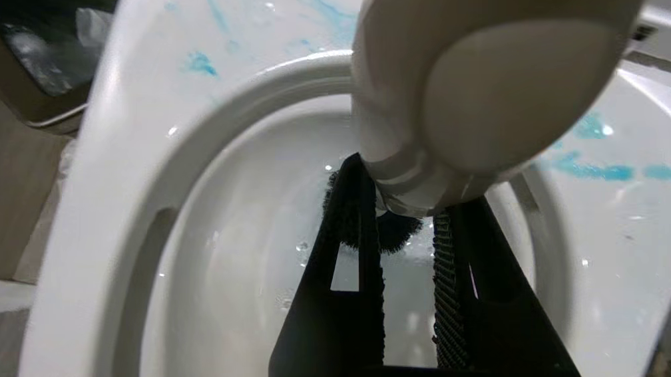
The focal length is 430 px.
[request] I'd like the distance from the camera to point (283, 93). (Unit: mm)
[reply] Approximately 305 mm
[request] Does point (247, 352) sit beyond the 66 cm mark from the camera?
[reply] Nope
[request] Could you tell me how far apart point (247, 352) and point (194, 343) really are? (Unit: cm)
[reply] Approximately 5.5 cm
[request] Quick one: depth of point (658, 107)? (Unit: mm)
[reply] Approximately 253 mm
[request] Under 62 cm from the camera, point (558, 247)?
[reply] Yep
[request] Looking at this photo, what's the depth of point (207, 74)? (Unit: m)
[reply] Approximately 0.276 m
